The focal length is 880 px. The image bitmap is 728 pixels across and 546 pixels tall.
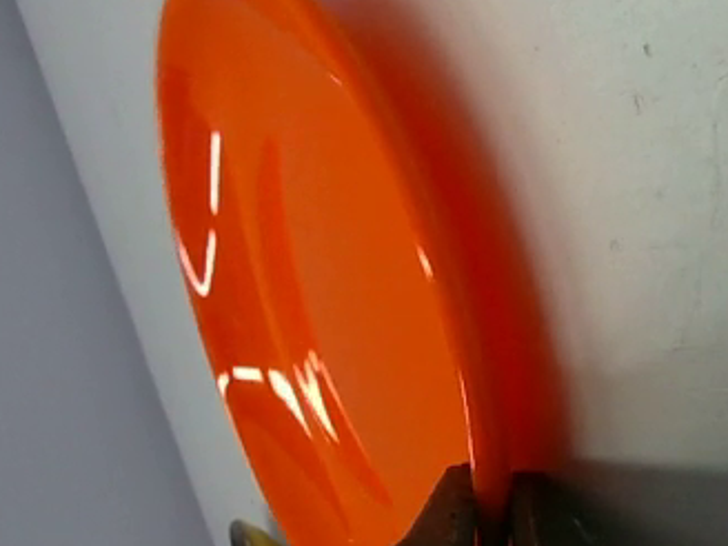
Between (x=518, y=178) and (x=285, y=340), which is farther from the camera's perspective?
(x=285, y=340)

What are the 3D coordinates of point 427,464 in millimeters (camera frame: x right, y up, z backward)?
(12, -37, -165)

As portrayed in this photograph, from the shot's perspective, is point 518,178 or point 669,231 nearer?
point 669,231

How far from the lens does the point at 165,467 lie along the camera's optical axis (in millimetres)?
759

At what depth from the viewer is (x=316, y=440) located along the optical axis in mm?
220

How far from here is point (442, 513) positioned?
11.0 centimetres

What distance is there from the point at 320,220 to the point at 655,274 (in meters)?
0.092

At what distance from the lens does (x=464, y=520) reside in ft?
0.356

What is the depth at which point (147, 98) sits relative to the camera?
1.236 feet

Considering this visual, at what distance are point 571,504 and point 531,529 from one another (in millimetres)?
37

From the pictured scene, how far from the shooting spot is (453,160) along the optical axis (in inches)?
5.52

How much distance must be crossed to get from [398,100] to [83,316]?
0.656 meters

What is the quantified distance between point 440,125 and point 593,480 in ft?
0.199

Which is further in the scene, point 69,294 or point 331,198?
point 69,294

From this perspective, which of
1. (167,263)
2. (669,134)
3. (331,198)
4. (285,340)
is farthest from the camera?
(167,263)

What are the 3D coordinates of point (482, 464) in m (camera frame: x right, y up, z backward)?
(0.017, -0.028, -0.123)

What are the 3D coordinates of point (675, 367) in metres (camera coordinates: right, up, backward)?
(0.038, -0.011, -0.101)

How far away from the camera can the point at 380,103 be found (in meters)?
0.130

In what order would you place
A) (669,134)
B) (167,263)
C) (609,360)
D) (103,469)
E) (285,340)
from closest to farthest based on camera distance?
1. (669,134)
2. (609,360)
3. (285,340)
4. (167,263)
5. (103,469)

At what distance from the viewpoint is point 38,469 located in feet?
2.428

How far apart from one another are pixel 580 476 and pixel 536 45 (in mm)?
65

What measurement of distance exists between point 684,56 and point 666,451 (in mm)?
50

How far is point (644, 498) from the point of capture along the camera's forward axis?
11.6 centimetres
